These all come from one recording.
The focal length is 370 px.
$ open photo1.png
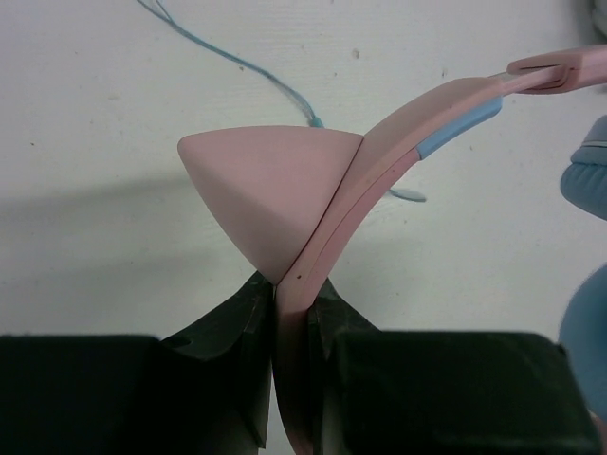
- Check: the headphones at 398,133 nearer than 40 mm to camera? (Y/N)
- N
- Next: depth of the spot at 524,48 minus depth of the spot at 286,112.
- about 78 mm
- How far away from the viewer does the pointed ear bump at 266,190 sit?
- about 94 mm
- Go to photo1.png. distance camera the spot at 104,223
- about 244 mm
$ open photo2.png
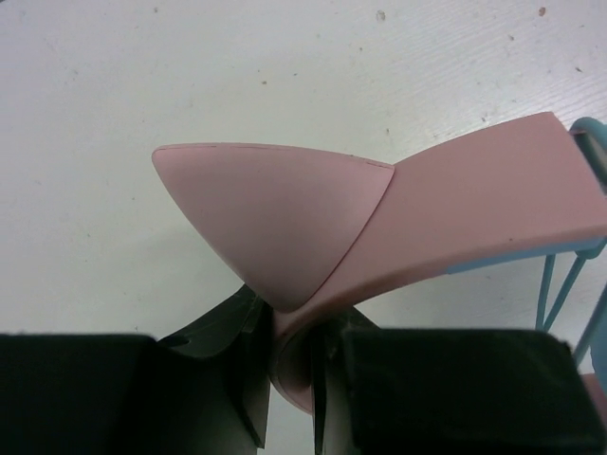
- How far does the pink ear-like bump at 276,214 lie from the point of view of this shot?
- about 90 mm
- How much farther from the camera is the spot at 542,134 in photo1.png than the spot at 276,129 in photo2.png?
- 85 mm
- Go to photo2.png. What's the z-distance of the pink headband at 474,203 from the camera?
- about 82 mm
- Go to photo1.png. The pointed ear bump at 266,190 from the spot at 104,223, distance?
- about 194 mm
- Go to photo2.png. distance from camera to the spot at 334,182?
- about 89 mm
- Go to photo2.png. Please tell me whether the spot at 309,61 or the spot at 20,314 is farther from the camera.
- the spot at 20,314
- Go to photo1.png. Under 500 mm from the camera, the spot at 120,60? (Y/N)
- Y
